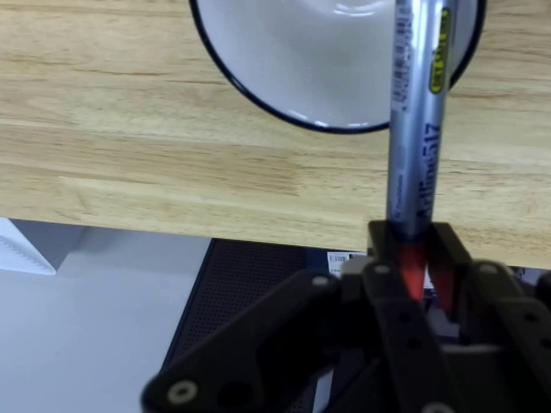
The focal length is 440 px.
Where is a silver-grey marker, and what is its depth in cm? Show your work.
Position in the image: (420, 65)
Opposite edges: (391, 110), (443, 113)
Apparent size = √((443 - 391)² + (113 - 110)²) = 52 px
Real size ≈ 1.6 cm
Depth = focal length · real size / apparent size = 440 · 1.6 / 52 = 13.5 cm
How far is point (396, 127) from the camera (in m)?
0.14
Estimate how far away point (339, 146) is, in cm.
30.5
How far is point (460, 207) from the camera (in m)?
0.34
